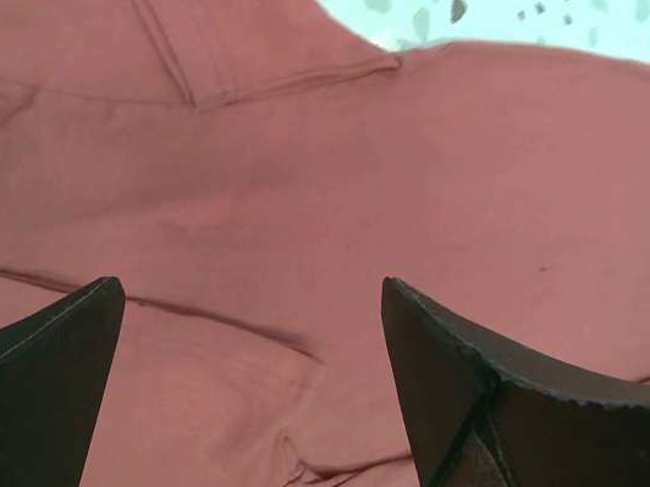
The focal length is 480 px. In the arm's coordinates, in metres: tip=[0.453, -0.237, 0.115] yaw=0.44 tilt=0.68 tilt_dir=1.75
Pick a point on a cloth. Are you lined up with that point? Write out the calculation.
Cloth: pixel (117, 94)
Where the gripper would land, going straight down: (218, 219)
Error right in the image ≈ -0.045 m
Error up in the image ≈ 0.062 m
Image right, in the arm's axes = (cos(yaw), sin(yaw)) = (cos(0.44), sin(0.44)) = (0.905, 0.426)
Image up, in the arm's axes = (-sin(yaw), cos(yaw)) = (-0.426, 0.905)
Move = error right * image right + error up * image up = -0.045 * (0.905, 0.426) + 0.062 * (-0.426, 0.905) = (-0.067, 0.037) m
Goal = tip + move = (0.453, -0.237) + (-0.067, 0.037) = (0.386, -0.200) m
Length of the move = sqrt((-0.067)^2 + 0.037^2) = 0.077 m
Lined up (within 0.02 m)? 0.077 >= 0.02, so no
